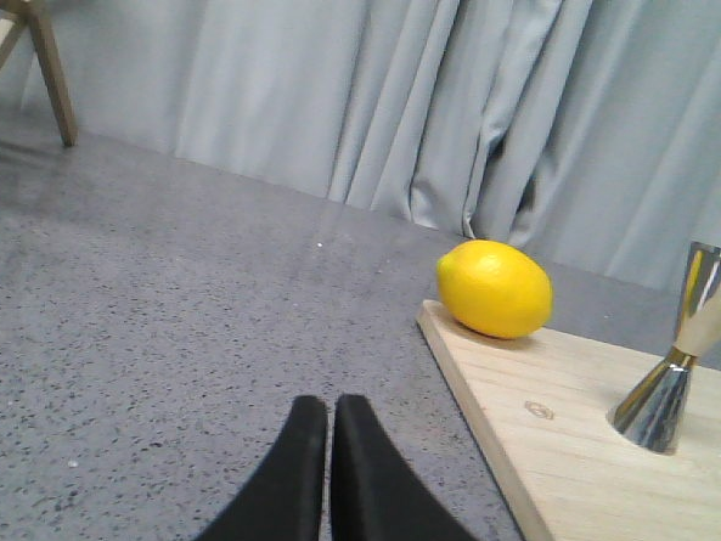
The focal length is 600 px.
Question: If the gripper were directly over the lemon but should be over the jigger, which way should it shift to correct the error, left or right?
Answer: right

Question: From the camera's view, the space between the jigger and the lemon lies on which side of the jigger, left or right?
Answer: left

